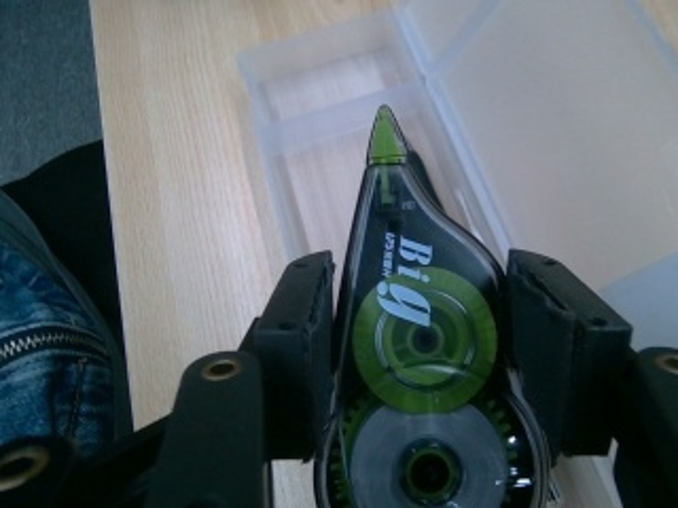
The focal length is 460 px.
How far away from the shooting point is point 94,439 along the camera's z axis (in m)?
0.223

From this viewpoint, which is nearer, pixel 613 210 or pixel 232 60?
pixel 613 210

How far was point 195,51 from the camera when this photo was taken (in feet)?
0.766

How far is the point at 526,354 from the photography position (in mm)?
83

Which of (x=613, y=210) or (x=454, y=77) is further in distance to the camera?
(x=454, y=77)

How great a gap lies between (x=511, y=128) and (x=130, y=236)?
169 millimetres

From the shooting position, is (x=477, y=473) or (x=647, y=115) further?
(x=647, y=115)

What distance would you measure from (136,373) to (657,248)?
0.206 m

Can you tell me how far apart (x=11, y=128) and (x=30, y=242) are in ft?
3.237

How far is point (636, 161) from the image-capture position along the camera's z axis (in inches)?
7.06

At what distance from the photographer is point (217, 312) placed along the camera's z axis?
0.185 meters

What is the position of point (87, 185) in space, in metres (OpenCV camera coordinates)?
(-0.162, -0.045, 0.313)

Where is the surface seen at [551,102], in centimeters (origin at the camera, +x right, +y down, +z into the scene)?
(9.4, -6.7, 19.4)

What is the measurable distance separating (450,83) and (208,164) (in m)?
0.114

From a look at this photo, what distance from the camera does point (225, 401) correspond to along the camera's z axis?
0.203 ft

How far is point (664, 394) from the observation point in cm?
5.7

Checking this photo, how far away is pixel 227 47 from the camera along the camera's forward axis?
23.2 cm

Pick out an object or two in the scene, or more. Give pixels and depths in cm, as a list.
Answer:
- black-and-green correction tape dispenser (416, 350): 8.9 cm
